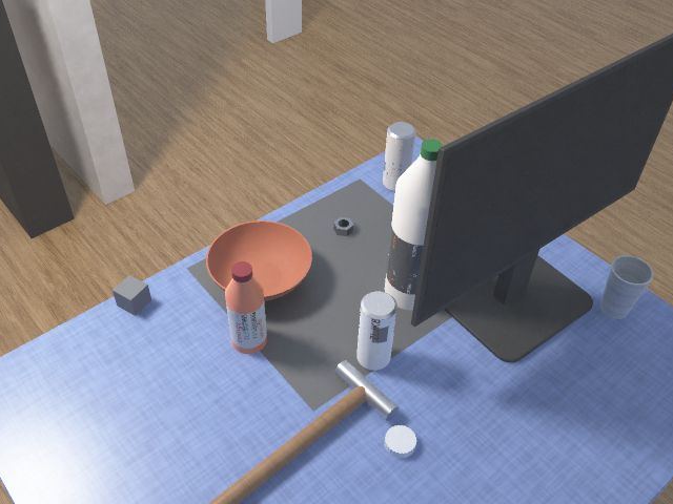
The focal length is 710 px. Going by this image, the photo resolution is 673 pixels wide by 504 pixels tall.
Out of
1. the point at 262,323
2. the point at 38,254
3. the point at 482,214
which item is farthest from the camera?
the point at 38,254

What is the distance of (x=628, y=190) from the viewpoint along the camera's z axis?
1.208 metres

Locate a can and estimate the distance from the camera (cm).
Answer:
[376,330], 102.9 cm

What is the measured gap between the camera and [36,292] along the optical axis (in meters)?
2.082

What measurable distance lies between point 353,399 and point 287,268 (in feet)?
0.977

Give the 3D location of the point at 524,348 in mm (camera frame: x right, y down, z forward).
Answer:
(298, 153, 1131)

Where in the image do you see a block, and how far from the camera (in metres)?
(131,295), 1.147 metres

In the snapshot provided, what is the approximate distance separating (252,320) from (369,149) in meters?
1.620

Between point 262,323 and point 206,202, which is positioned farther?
point 206,202

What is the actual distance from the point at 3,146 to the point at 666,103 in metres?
1.698

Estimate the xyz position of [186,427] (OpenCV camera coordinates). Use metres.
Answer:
(-0.217, 0.256, 1.028)

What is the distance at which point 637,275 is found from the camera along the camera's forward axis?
1.167 meters

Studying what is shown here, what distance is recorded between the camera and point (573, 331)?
3.840 feet

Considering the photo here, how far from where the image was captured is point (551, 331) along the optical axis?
3.794ft

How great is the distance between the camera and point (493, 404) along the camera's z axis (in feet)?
3.508

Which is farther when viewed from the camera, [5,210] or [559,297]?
[5,210]

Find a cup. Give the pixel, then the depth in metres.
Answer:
(623, 291), 1.134 metres

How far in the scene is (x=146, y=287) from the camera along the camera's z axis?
1.164 m

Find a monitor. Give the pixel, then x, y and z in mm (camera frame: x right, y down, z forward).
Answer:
(539, 196), at (286, -78, 1003)

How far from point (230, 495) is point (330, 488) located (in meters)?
0.136

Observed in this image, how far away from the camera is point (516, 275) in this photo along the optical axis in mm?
1151
